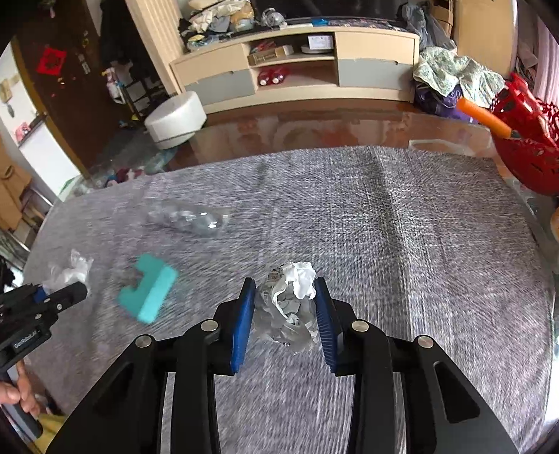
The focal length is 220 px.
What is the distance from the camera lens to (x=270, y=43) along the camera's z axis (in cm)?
99.0

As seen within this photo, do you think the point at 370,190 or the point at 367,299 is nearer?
the point at 367,299

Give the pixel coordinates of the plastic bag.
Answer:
(71, 269)

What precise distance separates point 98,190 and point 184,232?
0.30 meters

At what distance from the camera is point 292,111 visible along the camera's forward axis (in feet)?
3.74

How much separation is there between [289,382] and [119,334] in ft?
0.58

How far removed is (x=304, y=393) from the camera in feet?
0.40

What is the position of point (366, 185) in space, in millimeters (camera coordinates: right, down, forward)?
(90, -44, 214)

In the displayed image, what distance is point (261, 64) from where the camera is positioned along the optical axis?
3.425 feet

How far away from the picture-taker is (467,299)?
0.13 m

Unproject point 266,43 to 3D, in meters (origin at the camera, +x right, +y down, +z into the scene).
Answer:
(-0.081, -1.098, 0.985)

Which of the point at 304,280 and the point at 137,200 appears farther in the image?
the point at 137,200

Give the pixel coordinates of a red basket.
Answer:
[531, 145]

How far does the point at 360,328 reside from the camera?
0.07 m

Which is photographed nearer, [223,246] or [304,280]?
[304,280]

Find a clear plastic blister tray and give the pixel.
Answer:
(190, 217)

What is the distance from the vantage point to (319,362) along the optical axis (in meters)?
0.13

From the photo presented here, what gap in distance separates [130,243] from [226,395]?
208mm

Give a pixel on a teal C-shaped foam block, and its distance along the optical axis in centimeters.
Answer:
(149, 292), 16.6 centimeters

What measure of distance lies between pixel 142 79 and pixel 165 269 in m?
2.03

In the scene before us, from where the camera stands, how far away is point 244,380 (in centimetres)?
13.3
